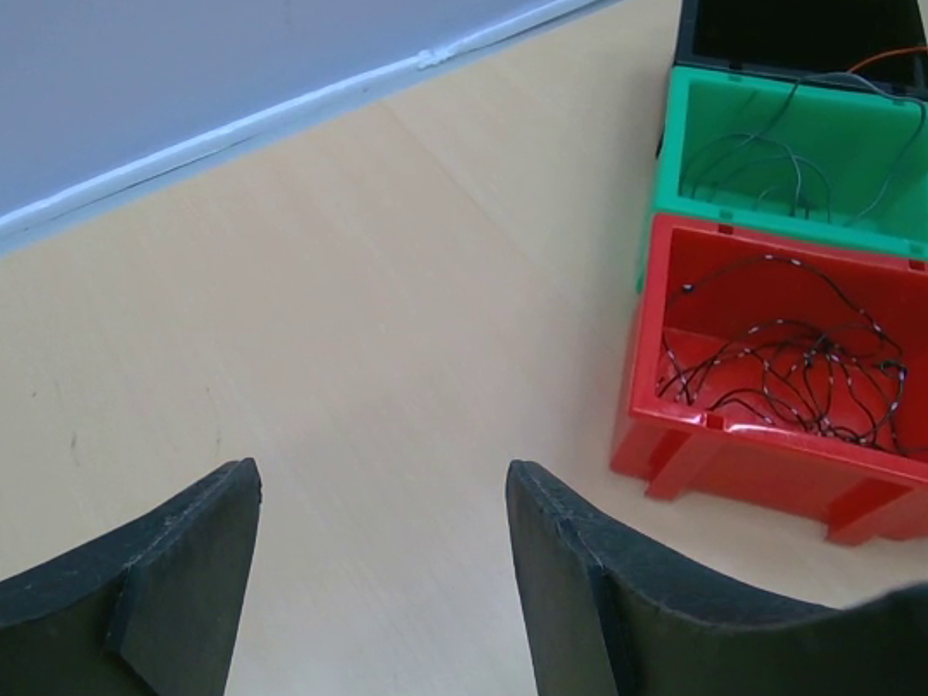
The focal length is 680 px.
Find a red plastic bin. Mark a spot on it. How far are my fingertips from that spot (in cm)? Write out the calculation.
Where the fingertips would meet: at (381, 472), depth ≈ 14.9 cm
Red plastic bin: at (870, 493), depth ≈ 29.1 cm
Ahead = object depth - fingertip depth = 29.1 - 14.9 = 14.2 cm
Right of the fingertips ≈ 20.7 cm
Down from the fingertips ≈ 2.5 cm
Total distance = √(ahead² + right² + down²) = √(14.2² + 20.7² + 2.5²) = 25.2 cm
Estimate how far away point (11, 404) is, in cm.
38.0
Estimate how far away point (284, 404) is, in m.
0.376
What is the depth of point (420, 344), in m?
0.394
